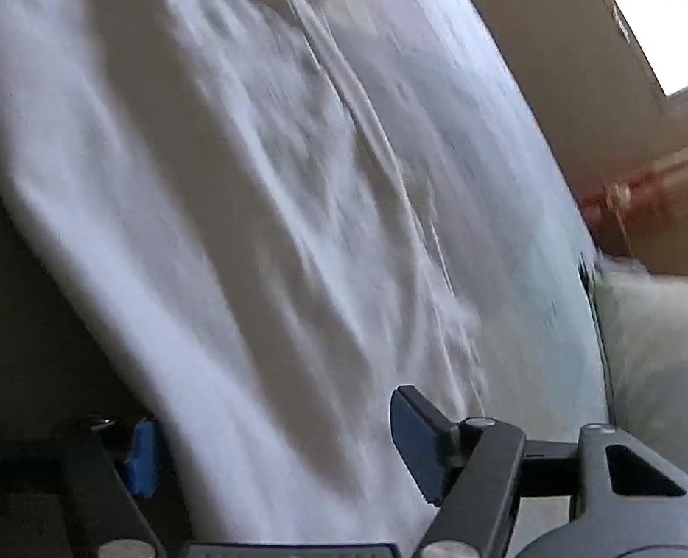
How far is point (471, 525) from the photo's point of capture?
0.066m

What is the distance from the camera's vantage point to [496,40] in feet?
7.200

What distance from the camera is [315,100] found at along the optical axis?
0.295 meters

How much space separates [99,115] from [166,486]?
11.8 centimetres

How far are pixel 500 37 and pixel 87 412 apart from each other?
2437mm

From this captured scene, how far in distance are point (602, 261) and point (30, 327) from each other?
1.258m

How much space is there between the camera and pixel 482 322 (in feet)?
1.295

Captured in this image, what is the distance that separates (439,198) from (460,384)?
0.495 feet

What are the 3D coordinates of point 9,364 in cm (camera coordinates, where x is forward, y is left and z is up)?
(12.0, 8.4, -2.2)

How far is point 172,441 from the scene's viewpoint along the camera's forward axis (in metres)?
0.132

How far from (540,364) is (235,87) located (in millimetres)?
383

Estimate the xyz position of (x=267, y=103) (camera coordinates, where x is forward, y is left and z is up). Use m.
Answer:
(0.253, 0.036, 0.084)

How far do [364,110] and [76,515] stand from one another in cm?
32.6

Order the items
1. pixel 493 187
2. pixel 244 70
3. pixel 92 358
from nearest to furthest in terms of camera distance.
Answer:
1. pixel 92 358
2. pixel 244 70
3. pixel 493 187

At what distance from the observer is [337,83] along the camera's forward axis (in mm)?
331

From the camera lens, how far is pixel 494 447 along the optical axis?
8.9 centimetres

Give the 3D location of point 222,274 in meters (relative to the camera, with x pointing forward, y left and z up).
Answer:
(0.187, 0.042, 0.001)

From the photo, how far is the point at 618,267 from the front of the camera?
1134 mm

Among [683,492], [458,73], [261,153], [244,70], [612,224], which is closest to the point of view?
[683,492]

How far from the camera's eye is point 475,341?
1.206 feet

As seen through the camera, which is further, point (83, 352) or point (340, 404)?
point (340, 404)

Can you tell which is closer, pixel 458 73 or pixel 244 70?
pixel 244 70

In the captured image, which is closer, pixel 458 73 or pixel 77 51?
pixel 77 51
